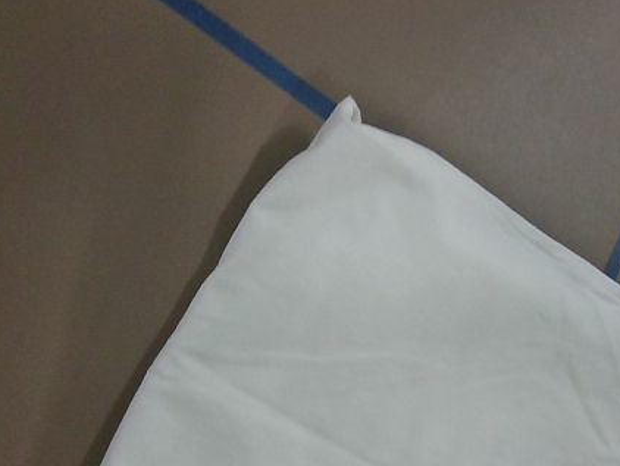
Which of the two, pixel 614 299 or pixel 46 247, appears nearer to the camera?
pixel 46 247

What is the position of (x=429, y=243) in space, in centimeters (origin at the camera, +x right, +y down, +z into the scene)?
(5.8, 0.5, 33.0)

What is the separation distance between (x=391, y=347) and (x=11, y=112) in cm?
19.0

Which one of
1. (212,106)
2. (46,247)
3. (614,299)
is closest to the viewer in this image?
(46,247)

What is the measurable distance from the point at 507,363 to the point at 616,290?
7.8 cm

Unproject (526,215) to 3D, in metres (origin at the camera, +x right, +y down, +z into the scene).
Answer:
(0.116, -0.010, 0.359)

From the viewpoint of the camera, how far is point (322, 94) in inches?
12.81

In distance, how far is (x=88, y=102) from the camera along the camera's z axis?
11.55 inches

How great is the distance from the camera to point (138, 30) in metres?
0.301

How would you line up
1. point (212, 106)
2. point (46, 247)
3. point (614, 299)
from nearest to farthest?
point (46, 247), point (212, 106), point (614, 299)

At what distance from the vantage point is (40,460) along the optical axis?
10.80 inches

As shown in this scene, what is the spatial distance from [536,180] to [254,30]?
0.166m

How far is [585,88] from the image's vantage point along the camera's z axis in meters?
0.376

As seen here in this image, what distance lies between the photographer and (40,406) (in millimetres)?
277

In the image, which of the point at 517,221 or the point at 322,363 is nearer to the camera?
the point at 322,363

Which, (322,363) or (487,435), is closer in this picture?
(322,363)

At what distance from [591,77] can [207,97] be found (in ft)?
0.705

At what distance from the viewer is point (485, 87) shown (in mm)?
358

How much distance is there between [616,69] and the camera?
1.254 feet

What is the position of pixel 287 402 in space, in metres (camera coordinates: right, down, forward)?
(-0.010, 0.076, 0.306)

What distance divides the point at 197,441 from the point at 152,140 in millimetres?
129

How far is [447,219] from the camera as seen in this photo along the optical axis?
0.332 metres

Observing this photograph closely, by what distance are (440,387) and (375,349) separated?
0.134 ft
